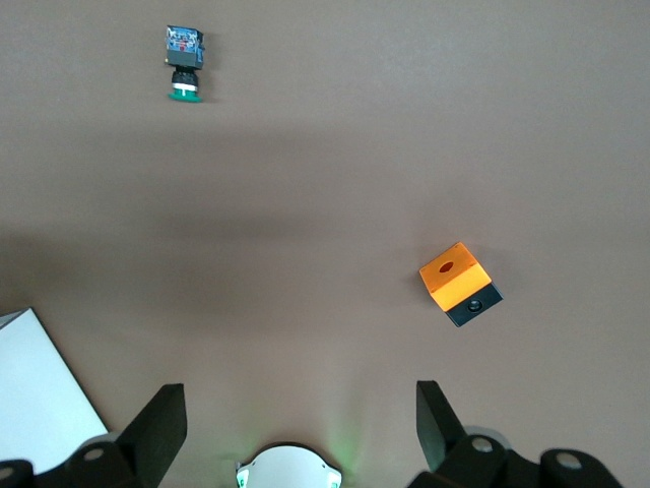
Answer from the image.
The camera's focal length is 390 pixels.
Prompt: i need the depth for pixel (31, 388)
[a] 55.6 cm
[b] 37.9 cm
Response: [a]

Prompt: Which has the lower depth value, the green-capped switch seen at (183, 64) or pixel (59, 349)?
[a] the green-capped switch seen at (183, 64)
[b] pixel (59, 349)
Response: [a]

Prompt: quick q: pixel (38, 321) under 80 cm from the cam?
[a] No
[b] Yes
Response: [b]

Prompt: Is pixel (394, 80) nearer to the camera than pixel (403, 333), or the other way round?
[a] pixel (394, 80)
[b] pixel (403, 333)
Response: [a]

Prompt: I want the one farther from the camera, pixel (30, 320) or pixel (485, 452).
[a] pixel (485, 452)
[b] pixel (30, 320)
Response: [b]

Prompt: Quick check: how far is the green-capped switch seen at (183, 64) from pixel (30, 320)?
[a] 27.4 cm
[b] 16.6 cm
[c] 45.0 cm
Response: [c]

